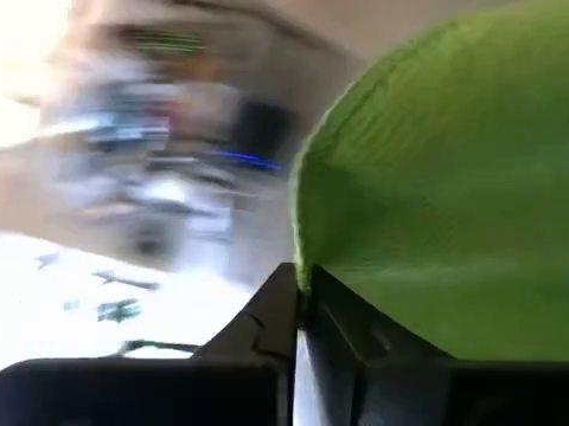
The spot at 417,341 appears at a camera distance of 2.6 inches.
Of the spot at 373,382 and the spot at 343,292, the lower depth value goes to the spot at 373,382.
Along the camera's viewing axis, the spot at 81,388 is 1.3 inches out.
